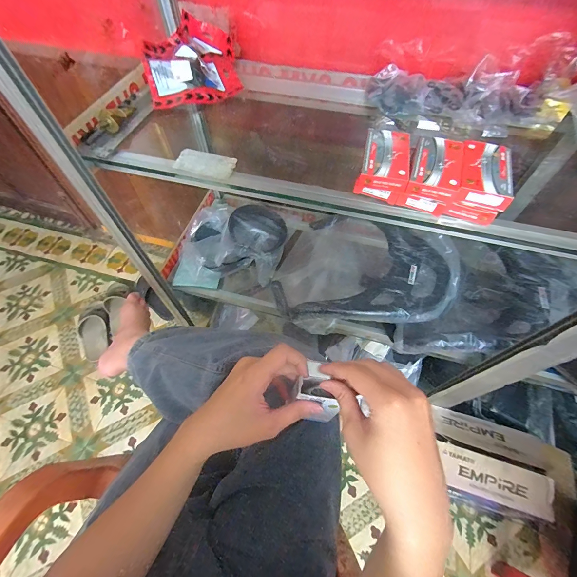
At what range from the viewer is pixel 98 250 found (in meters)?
1.397

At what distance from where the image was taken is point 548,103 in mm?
456

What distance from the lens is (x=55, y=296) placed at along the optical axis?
4.201ft

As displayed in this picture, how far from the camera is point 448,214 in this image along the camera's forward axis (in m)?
0.360

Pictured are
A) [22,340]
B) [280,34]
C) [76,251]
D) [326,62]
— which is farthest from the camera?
[76,251]

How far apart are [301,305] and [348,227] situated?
0.961 ft

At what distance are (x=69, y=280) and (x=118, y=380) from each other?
1.869ft

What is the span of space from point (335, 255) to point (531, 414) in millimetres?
754

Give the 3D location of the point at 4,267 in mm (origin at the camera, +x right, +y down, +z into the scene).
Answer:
(-1320, -96, 1358)

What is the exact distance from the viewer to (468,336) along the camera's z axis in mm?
569

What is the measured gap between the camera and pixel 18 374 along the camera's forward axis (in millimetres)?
1103

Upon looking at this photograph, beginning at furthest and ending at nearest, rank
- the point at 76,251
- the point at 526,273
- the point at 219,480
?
the point at 76,251 → the point at 526,273 → the point at 219,480

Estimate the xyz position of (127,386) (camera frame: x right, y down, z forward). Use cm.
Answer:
(-58.9, 35.8, 107.1)

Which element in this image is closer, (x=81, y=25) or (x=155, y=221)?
(x=81, y=25)

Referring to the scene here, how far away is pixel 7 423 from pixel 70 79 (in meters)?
1.169

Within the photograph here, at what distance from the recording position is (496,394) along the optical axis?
85.0 cm

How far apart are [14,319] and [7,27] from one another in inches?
50.27

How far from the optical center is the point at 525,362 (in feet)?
1.632

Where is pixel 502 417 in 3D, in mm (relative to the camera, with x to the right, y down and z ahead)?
(616, 372, 842)

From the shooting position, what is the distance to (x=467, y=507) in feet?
2.797

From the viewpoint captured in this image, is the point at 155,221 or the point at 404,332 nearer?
the point at 404,332

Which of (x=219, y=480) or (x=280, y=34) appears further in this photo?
(x=280, y=34)

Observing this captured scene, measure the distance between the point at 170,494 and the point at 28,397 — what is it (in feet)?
3.692
